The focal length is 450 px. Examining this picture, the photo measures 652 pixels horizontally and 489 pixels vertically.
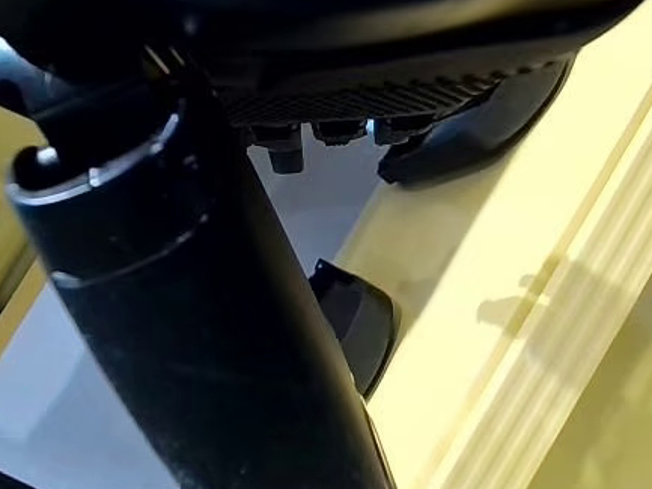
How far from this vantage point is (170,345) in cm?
6.1

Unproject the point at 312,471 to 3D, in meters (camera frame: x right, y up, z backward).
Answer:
(-0.002, -0.037, -0.076)

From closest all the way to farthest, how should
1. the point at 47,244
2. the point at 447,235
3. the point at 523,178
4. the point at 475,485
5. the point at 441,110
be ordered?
the point at 47,244 < the point at 441,110 < the point at 475,485 < the point at 523,178 < the point at 447,235

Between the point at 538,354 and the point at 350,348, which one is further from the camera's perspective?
the point at 350,348

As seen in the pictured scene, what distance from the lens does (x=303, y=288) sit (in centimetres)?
6.9

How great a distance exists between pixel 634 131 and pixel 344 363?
24.8 centimetres

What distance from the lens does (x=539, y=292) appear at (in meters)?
0.244

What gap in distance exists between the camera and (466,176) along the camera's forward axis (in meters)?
0.401

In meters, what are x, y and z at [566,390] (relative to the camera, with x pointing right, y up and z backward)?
(0.119, -0.073, -0.240)

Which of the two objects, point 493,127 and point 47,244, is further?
point 493,127

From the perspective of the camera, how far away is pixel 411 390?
0.969 feet

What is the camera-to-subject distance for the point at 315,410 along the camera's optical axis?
0.235 ft

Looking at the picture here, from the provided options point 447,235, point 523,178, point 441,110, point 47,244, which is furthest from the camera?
point 447,235

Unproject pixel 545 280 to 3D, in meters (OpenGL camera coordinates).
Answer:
(0.112, -0.018, -0.245)

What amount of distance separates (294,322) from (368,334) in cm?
29.2

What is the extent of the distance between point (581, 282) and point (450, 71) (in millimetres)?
210

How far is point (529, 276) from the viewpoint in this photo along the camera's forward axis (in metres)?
0.253

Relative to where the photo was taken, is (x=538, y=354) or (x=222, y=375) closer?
(x=222, y=375)

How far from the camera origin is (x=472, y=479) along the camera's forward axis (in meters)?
0.235

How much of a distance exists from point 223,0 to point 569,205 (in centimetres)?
25.2

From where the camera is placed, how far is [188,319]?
0.060 m

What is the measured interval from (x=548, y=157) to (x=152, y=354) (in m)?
0.301
